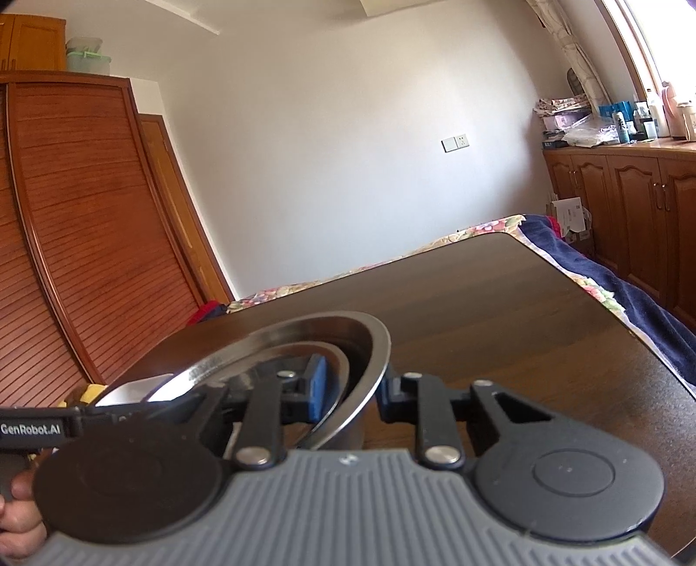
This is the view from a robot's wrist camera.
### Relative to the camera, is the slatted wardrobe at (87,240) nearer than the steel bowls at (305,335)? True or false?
False.

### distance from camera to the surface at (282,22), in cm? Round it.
Approx. 168 cm.

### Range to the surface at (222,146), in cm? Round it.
Approx. 209 cm.

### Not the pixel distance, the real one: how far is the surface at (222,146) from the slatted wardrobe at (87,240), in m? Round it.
Approx. 1.50 m.

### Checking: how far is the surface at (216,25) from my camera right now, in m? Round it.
Approx. 1.67 m.

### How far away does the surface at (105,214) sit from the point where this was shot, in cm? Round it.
Approx. 97 cm.

